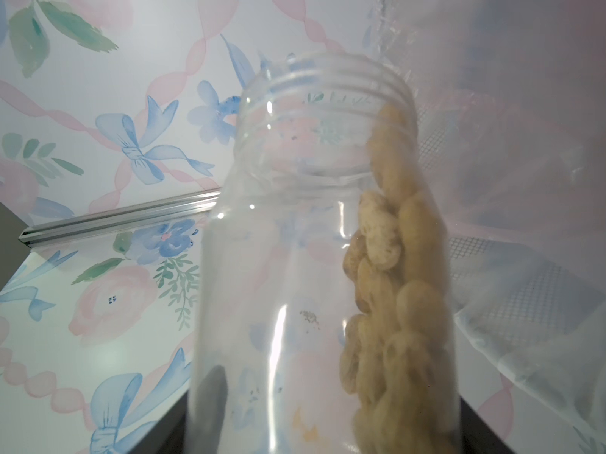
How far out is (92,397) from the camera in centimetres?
36.2

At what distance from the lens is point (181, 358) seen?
1.253ft

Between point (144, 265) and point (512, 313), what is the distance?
577 millimetres

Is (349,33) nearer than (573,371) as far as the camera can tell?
No

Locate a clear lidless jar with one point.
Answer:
(317, 256)

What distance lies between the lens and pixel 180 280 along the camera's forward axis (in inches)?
19.02

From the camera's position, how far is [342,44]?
0.456 m

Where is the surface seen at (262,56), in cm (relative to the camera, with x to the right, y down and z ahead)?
(-6.9, -28.0, 45.7)

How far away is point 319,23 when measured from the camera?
1.426ft

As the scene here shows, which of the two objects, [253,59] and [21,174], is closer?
[253,59]

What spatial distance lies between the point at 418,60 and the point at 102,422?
50.9cm

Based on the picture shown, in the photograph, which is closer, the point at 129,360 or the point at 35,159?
the point at 129,360

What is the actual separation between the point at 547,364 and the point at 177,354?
0.424m

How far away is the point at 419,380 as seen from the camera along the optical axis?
0.068m

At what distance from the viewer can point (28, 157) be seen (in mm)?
509

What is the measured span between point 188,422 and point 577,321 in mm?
162

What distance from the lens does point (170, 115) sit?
49.9 cm

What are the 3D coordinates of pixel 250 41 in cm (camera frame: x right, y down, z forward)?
(-8.6, -29.3, 44.1)
